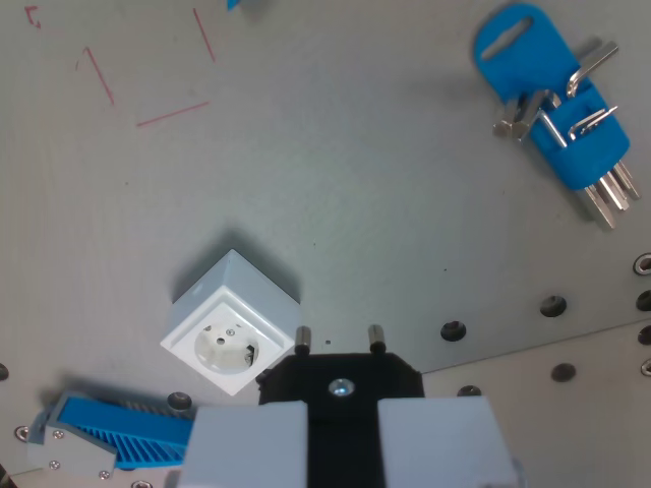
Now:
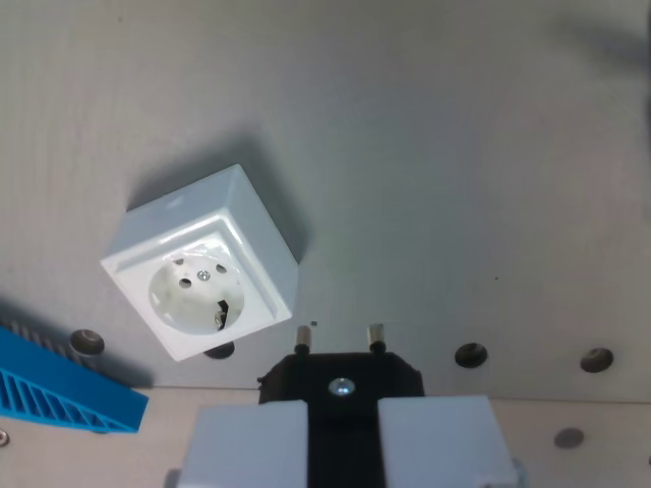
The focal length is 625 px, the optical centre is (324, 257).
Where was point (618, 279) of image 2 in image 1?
[537, 242]
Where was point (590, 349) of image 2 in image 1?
[544, 299]
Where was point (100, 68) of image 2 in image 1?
[124, 220]
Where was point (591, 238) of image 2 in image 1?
[501, 220]
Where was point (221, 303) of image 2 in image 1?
[249, 347]
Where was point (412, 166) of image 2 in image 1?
[348, 213]
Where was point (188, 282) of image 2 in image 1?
[222, 339]
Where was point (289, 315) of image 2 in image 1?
[292, 342]
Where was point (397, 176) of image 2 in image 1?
[341, 223]
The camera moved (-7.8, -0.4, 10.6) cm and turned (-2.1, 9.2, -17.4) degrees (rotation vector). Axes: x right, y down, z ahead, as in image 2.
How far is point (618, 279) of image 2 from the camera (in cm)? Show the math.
Match in image 1: (537, 242)
Lens distortion: small
Corrected for the turn = (537, 242) rotated by (2.1, -9.2, 17.4) degrees = (430, 267)
Parallax in x = 430 - 618 = -188 px
Pixels from centre = 430 - 324 = 106 px
Depth = (focal length * move right - pixels from centre * move ahead) / parallax = (625 * (-7.8) - 106 * 10.6) / (-188) = (-4875 - 1123.6) / (-188) = -5998.6 / (-188) = 31.9 cm
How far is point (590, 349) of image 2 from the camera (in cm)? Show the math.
Match in image 1: (544, 299)
Lens distortion: small
Corrected for the turn = (544, 299) rotated by (2.1, -9.2, 17.4) degrees = (419, 321)
Parallax in x = 419 - 590 = -171 px
Pixels from centre = 419 - 324 = 95 px
Depth = (focal length * move right - pixels from centre * move ahead) / parallax = (625 * (-7.8) - 95 * 10.6) / (-171) = (-4875 - 1007) / (-171) = -5882 / (-171) = 34.4 cm
